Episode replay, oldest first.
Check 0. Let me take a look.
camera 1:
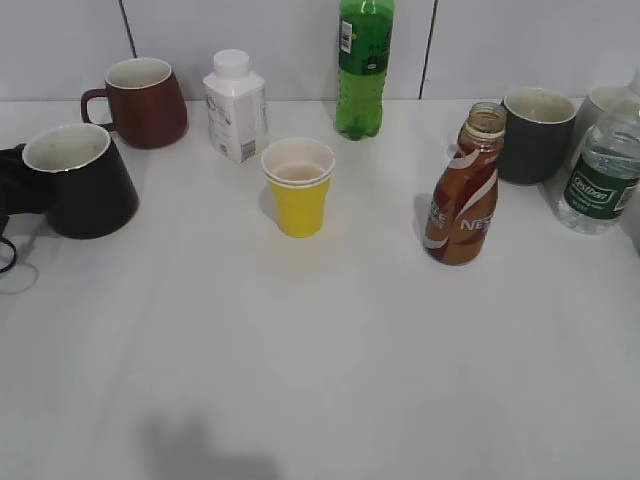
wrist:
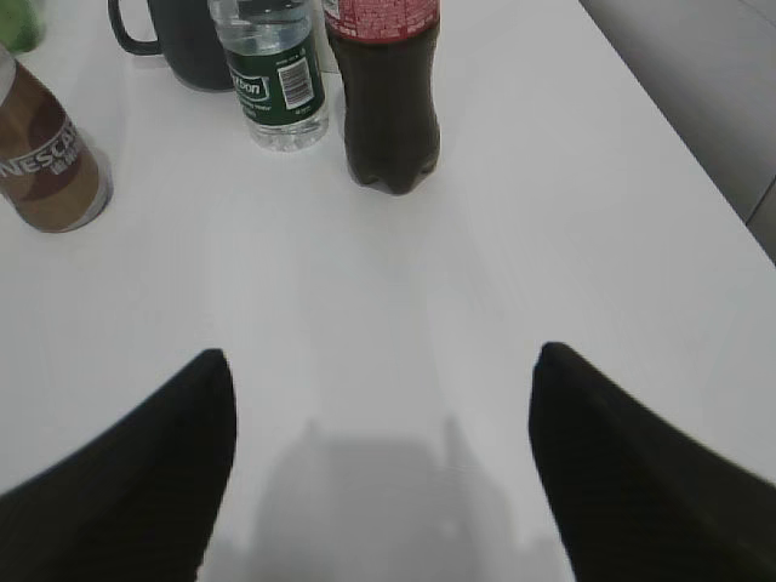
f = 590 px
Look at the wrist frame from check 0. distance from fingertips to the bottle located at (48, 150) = 285mm
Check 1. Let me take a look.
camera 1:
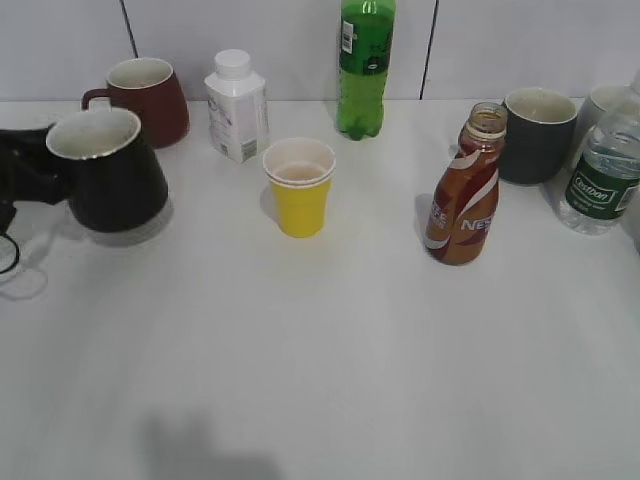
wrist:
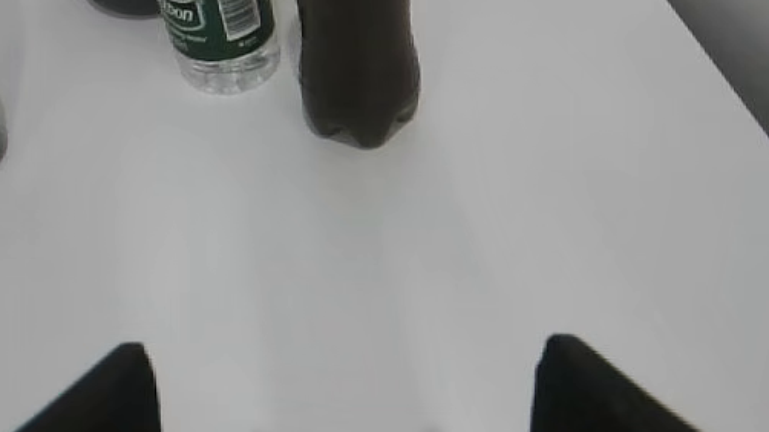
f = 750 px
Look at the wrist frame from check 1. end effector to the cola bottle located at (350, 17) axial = 213mm
